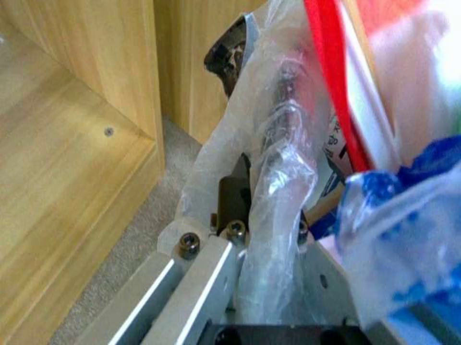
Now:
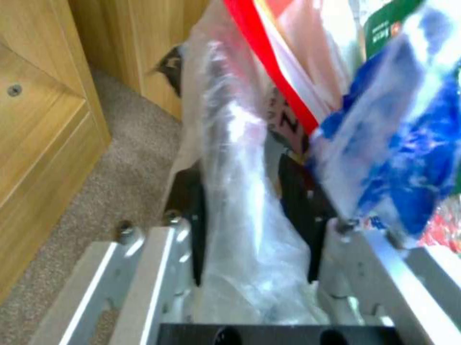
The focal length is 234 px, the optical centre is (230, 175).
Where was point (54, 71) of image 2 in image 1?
[136, 120]
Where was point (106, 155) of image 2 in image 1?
[161, 181]
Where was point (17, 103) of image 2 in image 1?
[110, 141]
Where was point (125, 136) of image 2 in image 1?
[175, 167]
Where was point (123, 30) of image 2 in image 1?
[182, 88]
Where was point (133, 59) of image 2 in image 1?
[187, 109]
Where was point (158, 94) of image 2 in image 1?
[203, 136]
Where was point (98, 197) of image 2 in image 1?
[154, 214]
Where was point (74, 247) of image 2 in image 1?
[136, 251]
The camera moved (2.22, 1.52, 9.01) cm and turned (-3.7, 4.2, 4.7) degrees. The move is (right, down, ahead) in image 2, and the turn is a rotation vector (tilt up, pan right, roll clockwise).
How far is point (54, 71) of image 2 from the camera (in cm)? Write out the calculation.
Same point in image 1: (136, 120)
Lens distortion: small, but non-square pixels can throw off triangulation
Estimated depth ≈ 27.3 cm
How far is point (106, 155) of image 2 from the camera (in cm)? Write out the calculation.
Same point in image 1: (161, 181)
Lens distortion: small
Corrected for the turn = (161, 181) rotated by (3.7, -4.2, -4.7) degrees = (142, 172)
Shift in x = 142 − 106 = 36 px
Pixels from centre = 142 − 230 = -88 px
Depth = (focal length × move right − pixels from centre × move ahead) / shift = (234 × 2.22 − (-88) × 9.01) / 36 = (519.48 − (-792.88)) / 36 = 1312.36 / 36 = 36.5 cm
